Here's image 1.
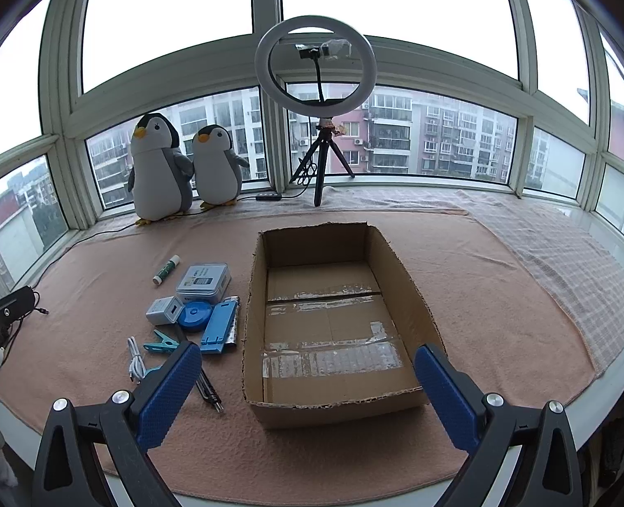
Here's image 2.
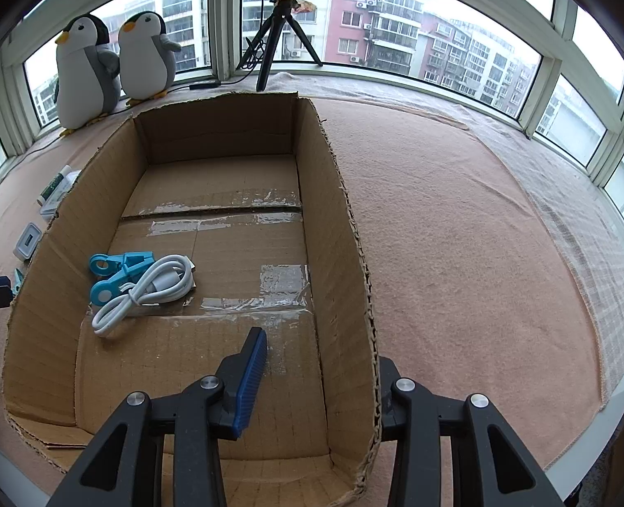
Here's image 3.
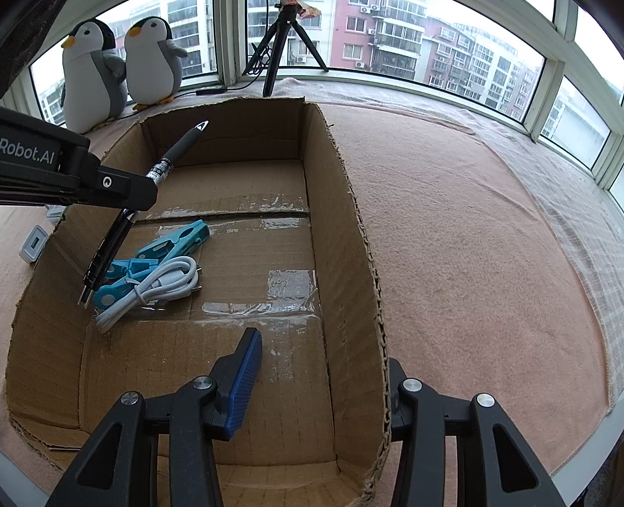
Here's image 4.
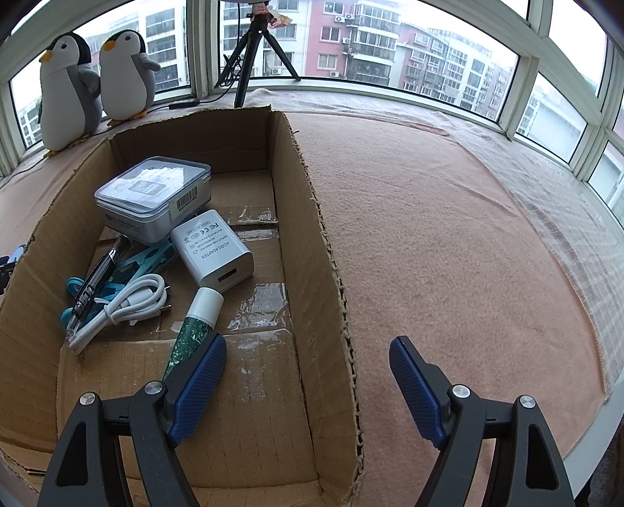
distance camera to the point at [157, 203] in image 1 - 0.571 m.
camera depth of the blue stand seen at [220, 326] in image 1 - 0.282 m.
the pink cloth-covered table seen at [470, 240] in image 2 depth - 0.195 m.
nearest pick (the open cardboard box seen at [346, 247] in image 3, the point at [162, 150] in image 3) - The open cardboard box seen at [346, 247] in image 3.
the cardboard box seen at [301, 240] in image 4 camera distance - 0.124 m.
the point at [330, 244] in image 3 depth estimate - 0.137 m.
